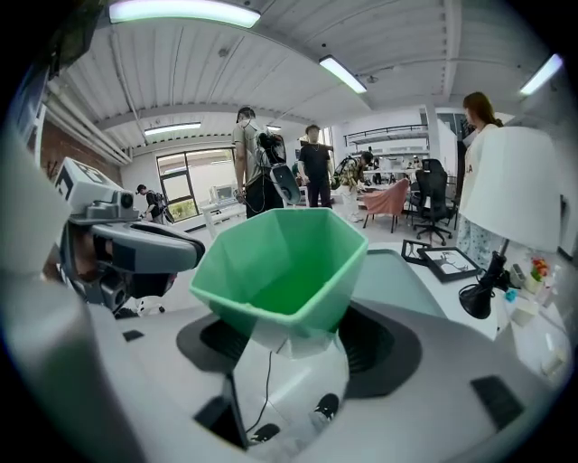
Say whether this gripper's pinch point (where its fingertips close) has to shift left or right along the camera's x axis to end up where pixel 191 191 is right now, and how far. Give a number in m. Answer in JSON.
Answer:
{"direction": "left", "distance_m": 3.184}

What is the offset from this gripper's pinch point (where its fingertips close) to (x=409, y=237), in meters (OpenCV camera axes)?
(1.797, 0.053, 1.596)

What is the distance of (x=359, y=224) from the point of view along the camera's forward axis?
2.428 m

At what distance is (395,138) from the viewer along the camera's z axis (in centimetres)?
246.2

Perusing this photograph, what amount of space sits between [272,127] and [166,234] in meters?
4.093

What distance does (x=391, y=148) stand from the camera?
243.0 centimetres

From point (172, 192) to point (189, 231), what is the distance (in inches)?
53.33

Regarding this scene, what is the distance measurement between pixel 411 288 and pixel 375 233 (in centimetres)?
202.9

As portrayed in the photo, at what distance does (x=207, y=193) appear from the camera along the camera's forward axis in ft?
12.966

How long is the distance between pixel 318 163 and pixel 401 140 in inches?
96.83

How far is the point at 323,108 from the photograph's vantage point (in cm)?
274.8

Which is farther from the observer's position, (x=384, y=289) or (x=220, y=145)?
(x=220, y=145)

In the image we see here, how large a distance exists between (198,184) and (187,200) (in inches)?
24.41

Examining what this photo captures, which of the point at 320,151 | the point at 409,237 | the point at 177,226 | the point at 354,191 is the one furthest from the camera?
the point at 177,226

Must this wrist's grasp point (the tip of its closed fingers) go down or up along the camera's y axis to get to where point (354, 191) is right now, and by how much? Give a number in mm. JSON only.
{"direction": "up", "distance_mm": 827}

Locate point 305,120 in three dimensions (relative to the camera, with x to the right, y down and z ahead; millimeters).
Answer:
(402, -3238, 3386)

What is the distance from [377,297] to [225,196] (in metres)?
2.198

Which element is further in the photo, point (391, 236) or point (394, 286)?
point (391, 236)

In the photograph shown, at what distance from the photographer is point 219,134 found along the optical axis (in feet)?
11.308

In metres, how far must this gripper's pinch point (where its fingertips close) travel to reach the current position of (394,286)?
0.328

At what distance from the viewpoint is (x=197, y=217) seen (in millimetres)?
3556

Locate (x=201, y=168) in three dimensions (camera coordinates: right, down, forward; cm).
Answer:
(-287.4, -196.8, 366.9)

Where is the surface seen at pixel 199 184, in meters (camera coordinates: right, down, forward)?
(-2.958, -1.477, 3.735)

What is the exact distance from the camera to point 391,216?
2615 mm

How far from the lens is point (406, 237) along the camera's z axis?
5.635ft

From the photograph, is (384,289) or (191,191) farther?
(191,191)

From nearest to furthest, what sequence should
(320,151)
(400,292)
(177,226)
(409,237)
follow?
(400,292) < (409,237) < (320,151) < (177,226)
